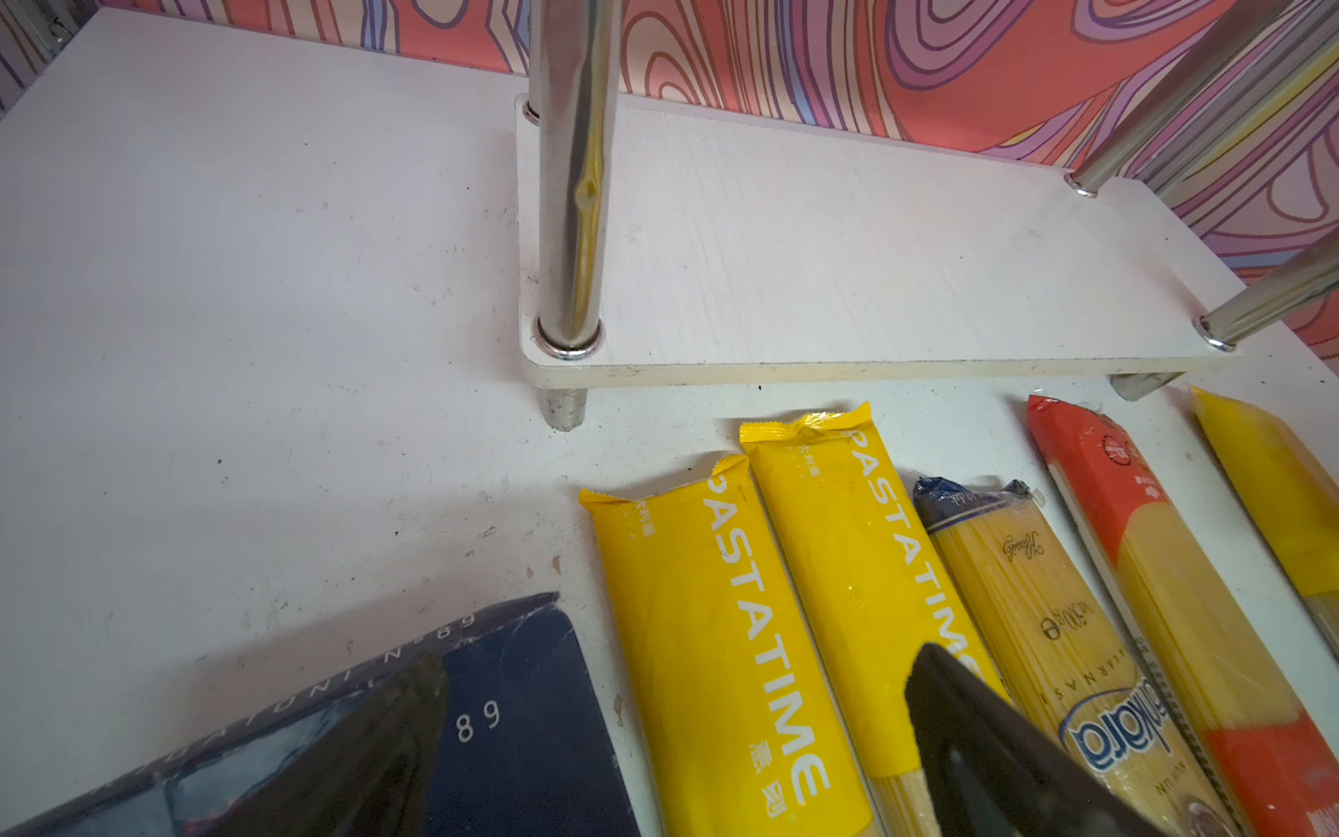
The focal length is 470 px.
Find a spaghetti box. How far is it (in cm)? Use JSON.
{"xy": [523, 774], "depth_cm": 13.1}
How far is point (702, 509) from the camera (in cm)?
22.5
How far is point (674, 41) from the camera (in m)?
0.455
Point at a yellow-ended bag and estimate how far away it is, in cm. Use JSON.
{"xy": [746, 742], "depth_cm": 17.9}
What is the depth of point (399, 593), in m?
0.203
